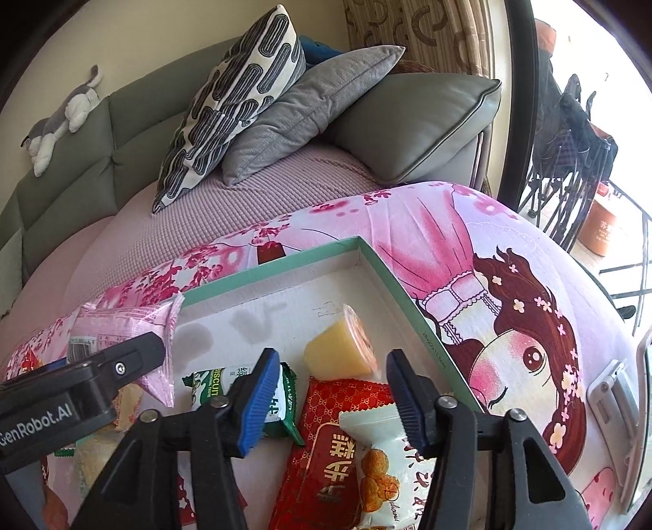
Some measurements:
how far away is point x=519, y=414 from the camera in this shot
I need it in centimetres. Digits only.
6.0
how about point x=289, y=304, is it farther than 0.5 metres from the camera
No.
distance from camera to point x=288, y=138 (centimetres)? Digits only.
37.1
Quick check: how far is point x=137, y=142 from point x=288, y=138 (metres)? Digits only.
0.693
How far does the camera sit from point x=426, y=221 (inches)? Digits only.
10.0
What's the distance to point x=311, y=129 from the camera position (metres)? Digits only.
0.380
